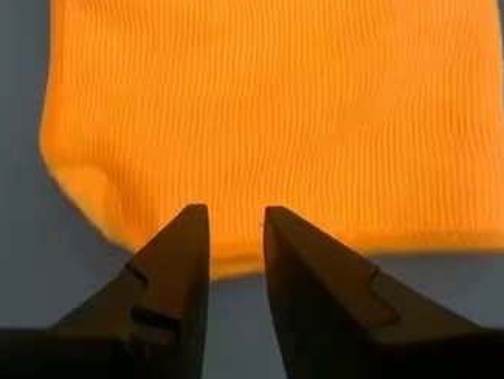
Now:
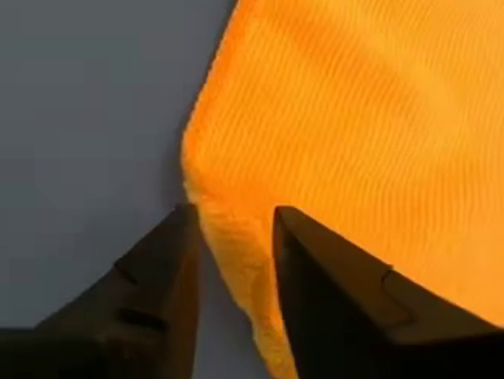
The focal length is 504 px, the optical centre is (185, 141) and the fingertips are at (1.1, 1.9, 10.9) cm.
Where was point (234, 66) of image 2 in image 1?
[69, 59]
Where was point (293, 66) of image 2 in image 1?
[112, 40]
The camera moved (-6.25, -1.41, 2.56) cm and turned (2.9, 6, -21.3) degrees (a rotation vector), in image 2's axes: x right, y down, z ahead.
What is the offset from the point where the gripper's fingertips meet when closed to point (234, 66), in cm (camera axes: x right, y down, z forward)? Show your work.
In image 1: (69, 59)
Lens distortion: small
With the camera's turn undone = (69, 59) rotated by (-2.9, -6, 21.3) degrees = (49, 36)
Parallax in x = 49 - 234 = -185 px
Pixels from centre = 49 - 185 = -136 px
Depth = (focal length * move right - pixels from centre * move ahead) / parallax = (504 * (-6.25) - (-136) * 2.56) / (-185) = (-3150 - (-348.16)) / (-185) = -2801.84 / (-185) = 15.1 cm
Right of the camera = (x - centre x) * depth / focal length = (234 - 185) * 15.1 / 504 = 1.5 cm
Down from the camera = (y - centre y) * depth / focal length = (66 - 141) * 15.1 / 504 = -2.2 cm
From the fingertips = (right, down, depth) - fingertips = (1.5, -2.2, 15.1) - (1.1, 1.9, 10.9) = (0.4, -4.1, 4.2) cm
Between the fingers? no
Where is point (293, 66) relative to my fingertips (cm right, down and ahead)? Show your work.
In image 1: (112, 40)
Lens distortion: small
With the camera's turn undone = (112, 40) rotated by (-2.9, -6, 21.3) degrees = (97, 35)
Parallax in x = 97 - 293 = -196 px
Pixels from centre = 97 - 185 = -88 px
Depth = (focal length * move right - pixels from centre * move ahead) / parallax = (504 * (-6.25) - (-88) * 2.56) / (-196) = (-3150 - (-225.28)) / (-196) = -2924.72 / (-196) = 14.9 cm
Right of the camera = (x - centre x) * depth / focal length = (293 - 185) * 14.9 / 504 = 3.2 cm
Down from the camera = (y - centre y) * depth / focal length = (66 - 141) * 14.9 / 504 = -2.2 cm
From the fingertips = (right, down, depth) - fingertips = (3.2, -2.2, 14.9) - (1.1, 1.9, 10.9) = (2.1, -4.1, 4.0) cm
Between the fingers? no
